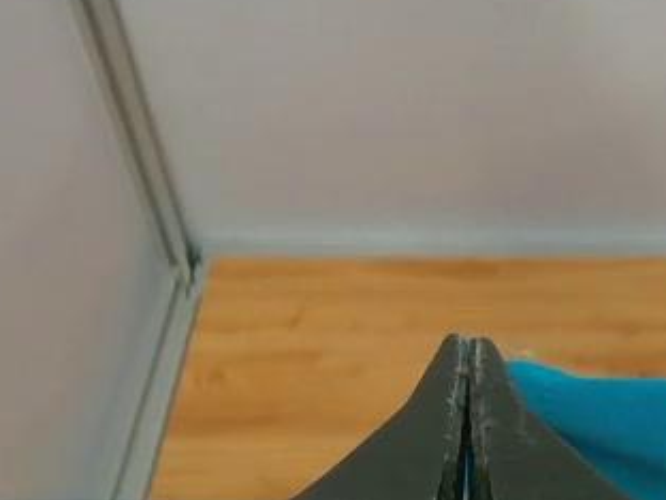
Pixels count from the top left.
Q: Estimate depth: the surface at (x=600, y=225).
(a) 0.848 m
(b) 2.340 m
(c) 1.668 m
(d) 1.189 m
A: (a) 0.848 m
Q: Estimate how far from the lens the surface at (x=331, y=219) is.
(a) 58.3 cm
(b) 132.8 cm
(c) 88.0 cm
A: (c) 88.0 cm
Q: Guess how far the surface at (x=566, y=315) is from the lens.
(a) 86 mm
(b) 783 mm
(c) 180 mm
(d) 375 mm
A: (b) 783 mm
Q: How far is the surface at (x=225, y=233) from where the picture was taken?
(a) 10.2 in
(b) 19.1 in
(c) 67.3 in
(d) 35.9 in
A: (d) 35.9 in
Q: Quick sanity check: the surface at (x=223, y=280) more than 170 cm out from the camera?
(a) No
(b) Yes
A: (a) No
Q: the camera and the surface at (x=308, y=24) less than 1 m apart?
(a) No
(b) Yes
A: (b) Yes
